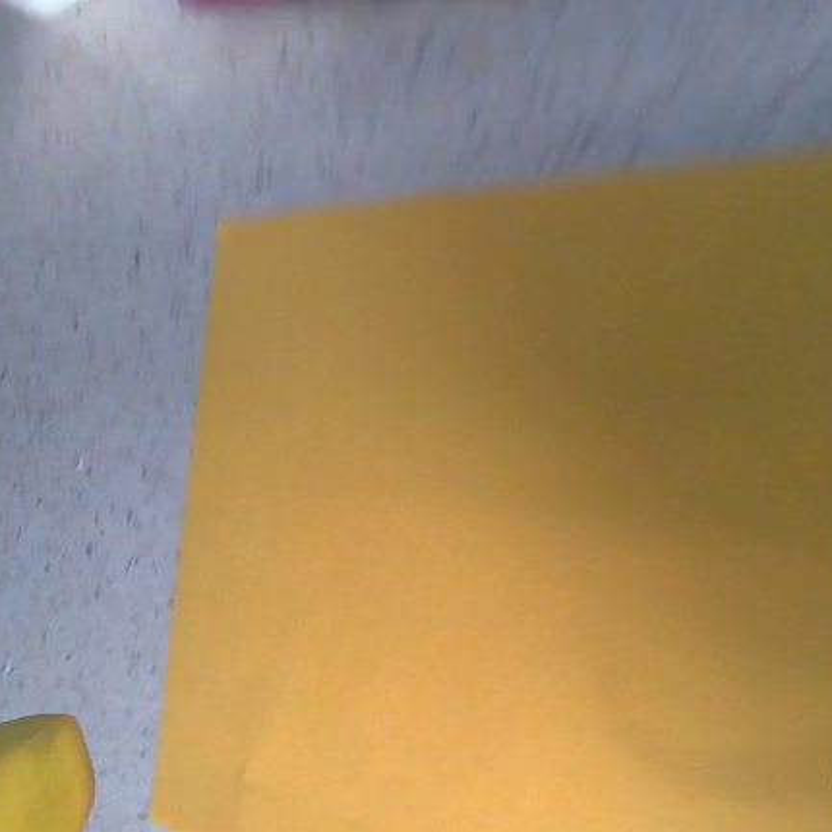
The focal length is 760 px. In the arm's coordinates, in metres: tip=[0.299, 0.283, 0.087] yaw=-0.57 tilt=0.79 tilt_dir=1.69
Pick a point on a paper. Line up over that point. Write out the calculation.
Paper: pixel (531, 556)
Going straight down, the gripper lands at: (661, 674)
Offset right in the image ≈ -0.029 m
Offset up in the image ≈ 0.025 m
Image right, in the arm's axes = (cos(yaw), sin(yaw)) = (cos(-0.57), sin(-0.57)) = (0.842, -0.540)
Image up, in the arm's axes = (-sin(yaw), cos(yaw)) = (0.540, 0.842)
Move = offset right × image right + offset up × image up = -0.029 × (0.842, -0.540) + 0.025 × (0.540, 0.842) = (-0.011, 0.037) m
Target = tip + move = (0.299, 0.283) + (-0.011, 0.037) = (0.288, 0.320) m
Distance to move = √((-0.011)² + 0.037²) = 0.039 m
Lined up already (within 0.02 m)? 0.039 ≥ 0.02, so no
